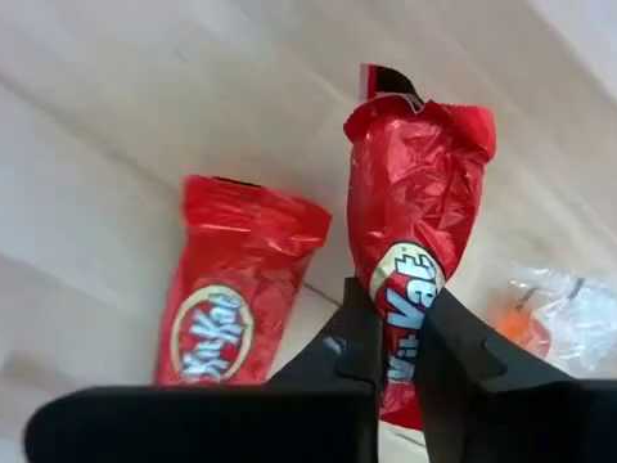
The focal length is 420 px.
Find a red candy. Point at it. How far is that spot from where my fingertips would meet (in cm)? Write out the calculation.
Where the fingertips would meet: at (402, 300), depth ~ 10.9 cm
Red candy: at (256, 229), depth ~ 10.3 cm
Ahead = object depth - fingertip depth = 10.3 - 10.9 = -0.6 cm
Right of the fingertips ~ -3.6 cm
Down from the fingertips ~ -1.8 cm
Straight-line distance = sqrt(ahead**2 + right**2 + down**2) = sqrt((-0.6)**2 + (-3.6)**2 + (-1.8)**2) = 4.1 cm
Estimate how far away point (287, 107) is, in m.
0.105
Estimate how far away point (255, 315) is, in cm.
11.1
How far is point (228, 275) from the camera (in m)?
0.105
